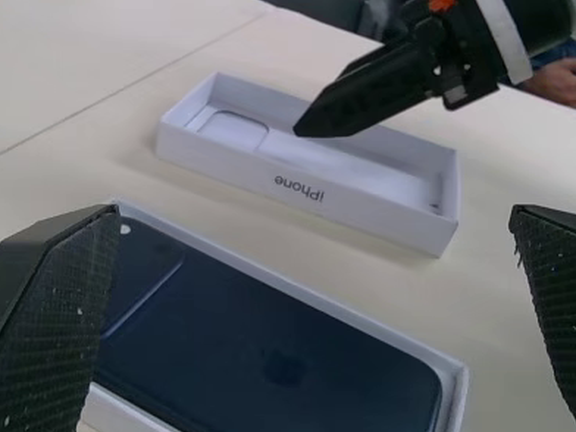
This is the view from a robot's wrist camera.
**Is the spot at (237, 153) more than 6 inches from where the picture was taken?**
yes

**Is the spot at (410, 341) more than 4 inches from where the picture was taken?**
yes

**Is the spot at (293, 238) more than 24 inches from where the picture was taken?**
no

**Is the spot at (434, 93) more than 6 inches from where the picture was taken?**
yes

